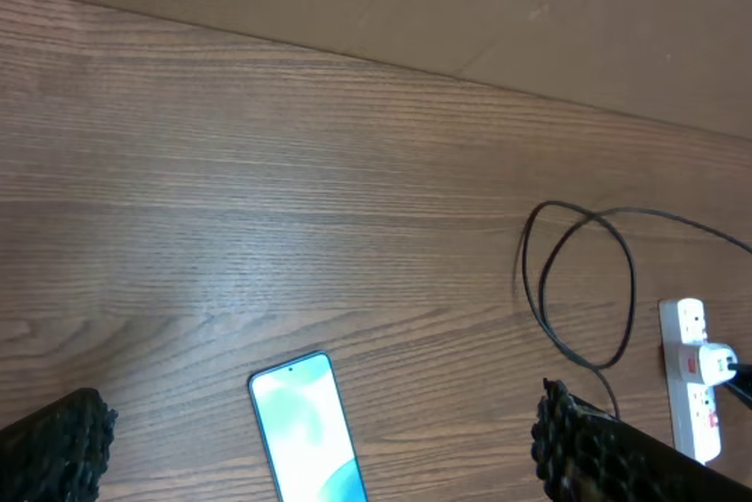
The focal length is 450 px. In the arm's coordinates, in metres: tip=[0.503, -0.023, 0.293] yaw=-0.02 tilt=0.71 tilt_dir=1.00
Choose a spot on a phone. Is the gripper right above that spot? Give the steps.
Phone: at (293, 389)
Spot straight below the gripper: (174, 336)
Gap right in the picture ≈ 0.099 m
Gap up in the picture ≈ -0.045 m
Picture right, in the arm's axes = (cos(yaw), sin(yaw)) = (cos(-0.02), sin(-0.02)) = (1.000, -0.020)
Picture up, in the arm's axes = (-sin(yaw), cos(yaw)) = (0.020, 1.000)
Move = gap right × picture right + gap up × picture up = 0.099 × (1.000, -0.020) + (-0.045) × (0.020, 1.000) = (0.098, -0.047) m
Goal = tip + move = (0.503, -0.023) + (0.098, -0.047) = (0.601, -0.070) m
Distance to move = √(0.098² + (-0.047)²) = 0.109 m
Lined up (within 0.02 m)? 0.109 ≥ 0.02, so no
